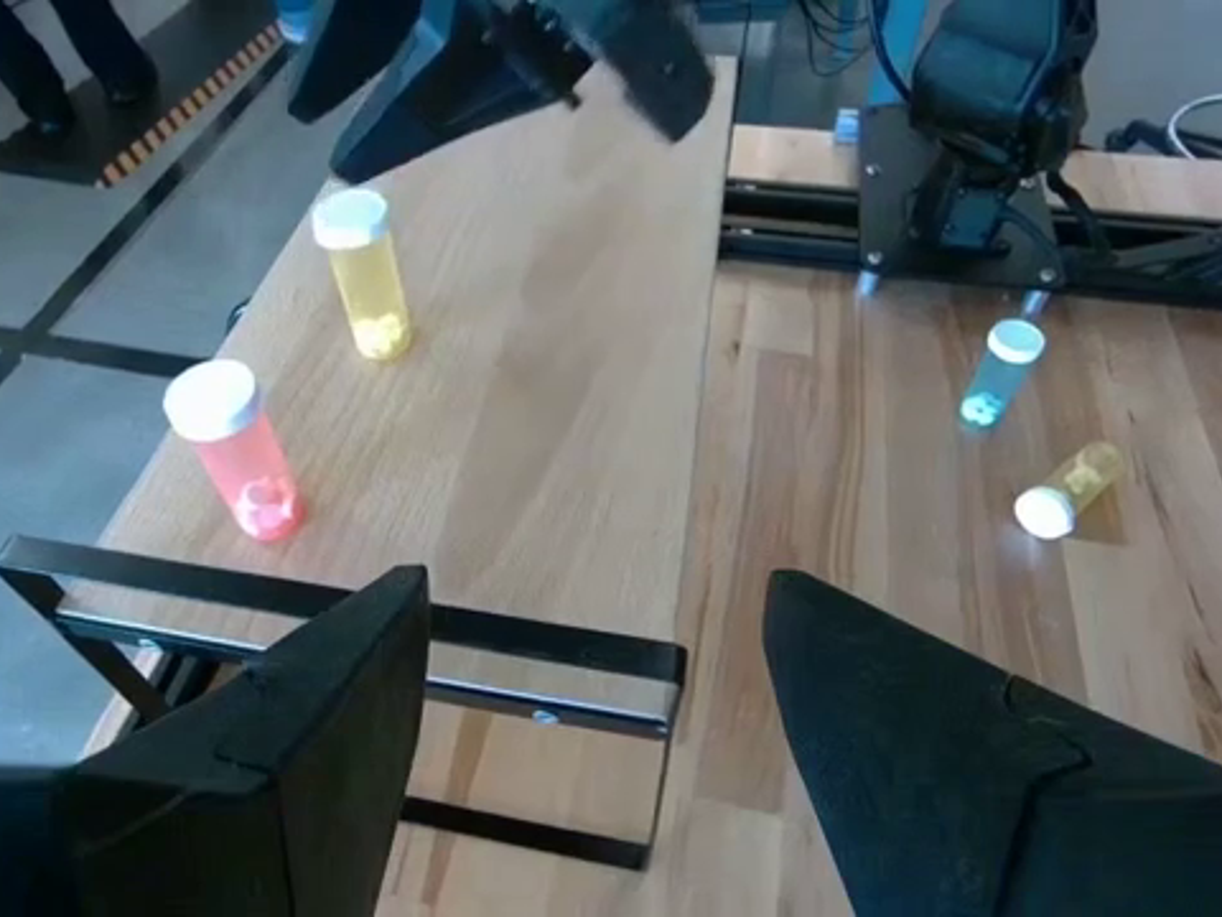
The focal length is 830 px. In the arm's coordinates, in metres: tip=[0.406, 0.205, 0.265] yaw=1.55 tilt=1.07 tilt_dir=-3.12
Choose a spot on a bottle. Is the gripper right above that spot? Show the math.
Bottle: pixel (362, 268)
Where the gripper would land: below the image
Error right in the image ≈ -0.081 m
Error up in the image ≈ 0.194 m
Image right, in the arm's axes = (cos(yaw), sin(yaw)) = (cos(1.55), sin(1.55)) = (0.021, 1.000)
Image up, in the arm's axes = (-sin(yaw), cos(yaw)) = (-1.000, 0.021)
Move = error right × image right + error up × image up = -0.081 × (0.021, 1.000) + 0.194 × (-1.000, 0.021) = (-0.196, -0.077) m
Target = tip + move = (0.406, 0.205) + (-0.196, -0.077) = (0.210, 0.128) m
Distance to move = √((-0.196)² + (-0.077)²) = 0.211 m
Lined up (within 0.02 m)? 0.211 ≥ 0.02, so no
